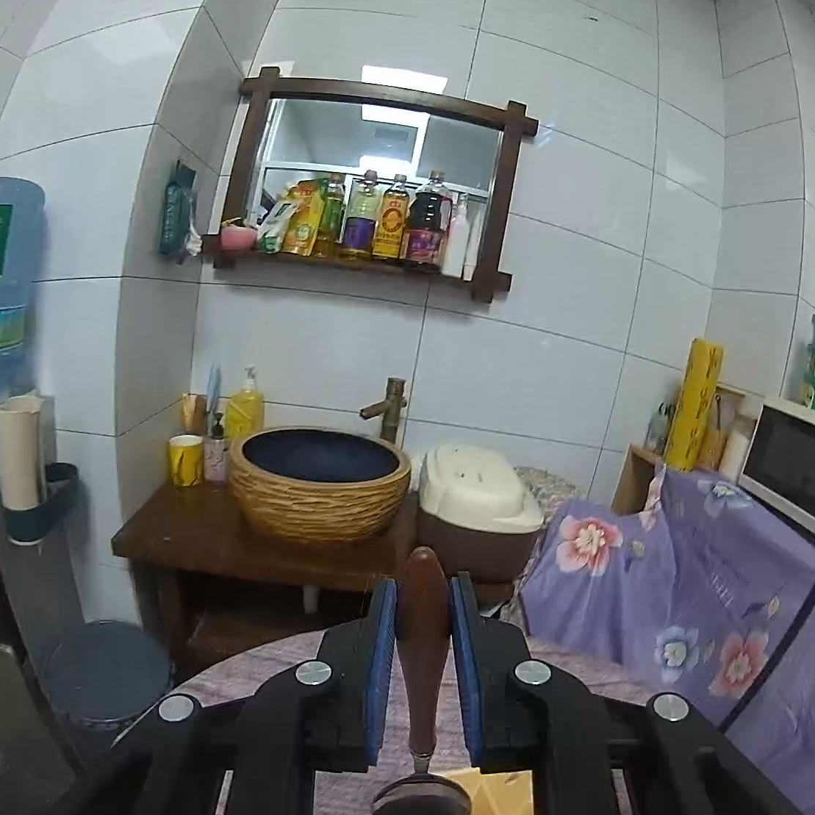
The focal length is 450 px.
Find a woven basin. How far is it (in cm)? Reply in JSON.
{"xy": [350, 492], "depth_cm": 78.7}
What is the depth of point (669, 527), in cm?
105.5
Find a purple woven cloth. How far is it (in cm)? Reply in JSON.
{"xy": [686, 591], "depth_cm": 94.2}
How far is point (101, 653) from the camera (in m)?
0.72
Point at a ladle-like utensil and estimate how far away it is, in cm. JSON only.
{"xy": [424, 807], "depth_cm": 12.1}
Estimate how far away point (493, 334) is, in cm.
114.5
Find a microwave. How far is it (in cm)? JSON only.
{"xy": [808, 461], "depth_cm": 72.7}
